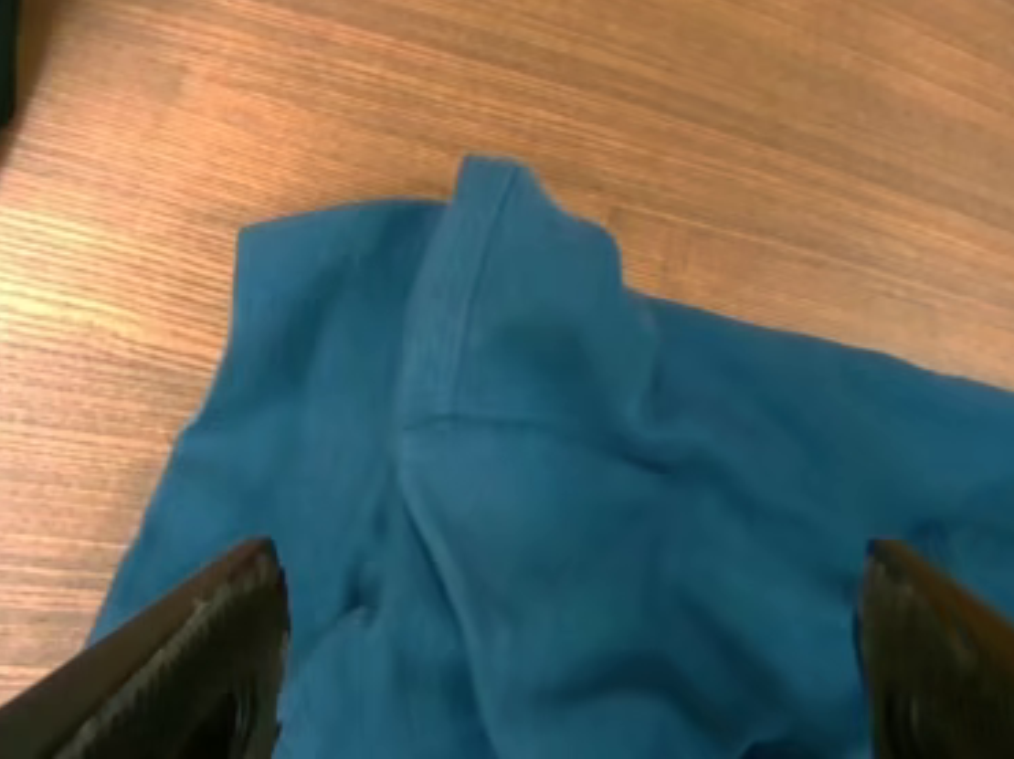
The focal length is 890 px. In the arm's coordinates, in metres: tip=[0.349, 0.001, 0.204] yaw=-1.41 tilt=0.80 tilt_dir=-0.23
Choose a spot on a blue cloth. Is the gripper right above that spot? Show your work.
Blue cloth: at (568, 475)
Spot straight below the gripper: (333, 530)
Gap right in the image ≈ 0.080 m
Gap up in the image ≈ 0.019 m
Image right, in the arm's axes = (cos(yaw), sin(yaw)) = (cos(-1.41), sin(-1.41)) = (0.160, -0.987)
Image up, in the arm's axes = (-sin(yaw), cos(yaw)) = (0.987, 0.160)
Move = gap right × image right + gap up × image up = 0.080 × (0.160, -0.987) + 0.019 × (0.987, 0.160) = (0.032, -0.076) m
Goal = tip + move = (0.349, 0.001) + (0.032, -0.076) = (0.381, -0.075) m
Distance to move = √(0.032² + (-0.076)²) = 0.082 m
Lined up (within 0.02 m)? 0.082 ≥ 0.02, so no
